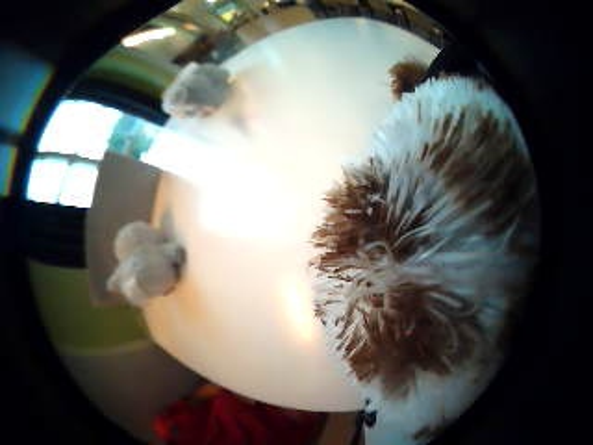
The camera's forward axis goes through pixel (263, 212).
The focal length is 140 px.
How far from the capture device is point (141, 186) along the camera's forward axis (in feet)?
0.886

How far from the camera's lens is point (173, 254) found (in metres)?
0.169

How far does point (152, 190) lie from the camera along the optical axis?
0.295 meters

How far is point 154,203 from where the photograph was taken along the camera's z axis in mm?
297

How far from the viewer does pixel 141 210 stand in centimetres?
27.3
